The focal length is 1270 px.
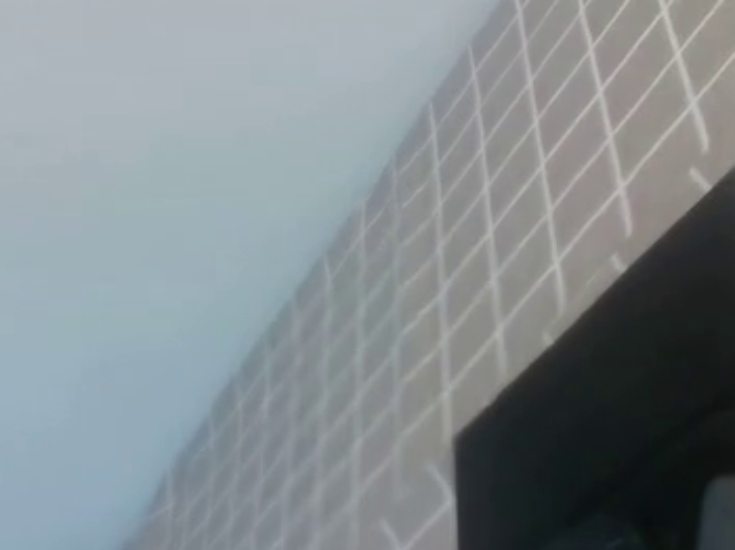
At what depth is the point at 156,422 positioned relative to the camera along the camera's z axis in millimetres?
1153

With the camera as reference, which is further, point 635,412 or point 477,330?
point 477,330

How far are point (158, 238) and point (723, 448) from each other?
70.2cm

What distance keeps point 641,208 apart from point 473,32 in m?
0.356

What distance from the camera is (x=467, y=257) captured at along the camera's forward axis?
0.728 metres

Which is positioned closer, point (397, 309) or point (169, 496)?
point (397, 309)

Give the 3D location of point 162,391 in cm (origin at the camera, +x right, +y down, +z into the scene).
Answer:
(-18.3, 10.4, 112.5)

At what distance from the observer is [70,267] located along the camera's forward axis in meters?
1.027

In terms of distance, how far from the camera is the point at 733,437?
364mm

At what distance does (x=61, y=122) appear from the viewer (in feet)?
3.079

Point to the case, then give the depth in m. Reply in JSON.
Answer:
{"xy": [631, 485], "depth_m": 0.398}

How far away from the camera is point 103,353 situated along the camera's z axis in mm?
1091

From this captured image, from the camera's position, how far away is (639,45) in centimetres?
62.9

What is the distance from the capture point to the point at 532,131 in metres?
0.715

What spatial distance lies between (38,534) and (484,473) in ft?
2.823

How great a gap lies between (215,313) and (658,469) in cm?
71.3

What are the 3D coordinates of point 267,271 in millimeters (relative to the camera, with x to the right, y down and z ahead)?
(-81, -3, 1036)

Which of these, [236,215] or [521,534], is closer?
[521,534]
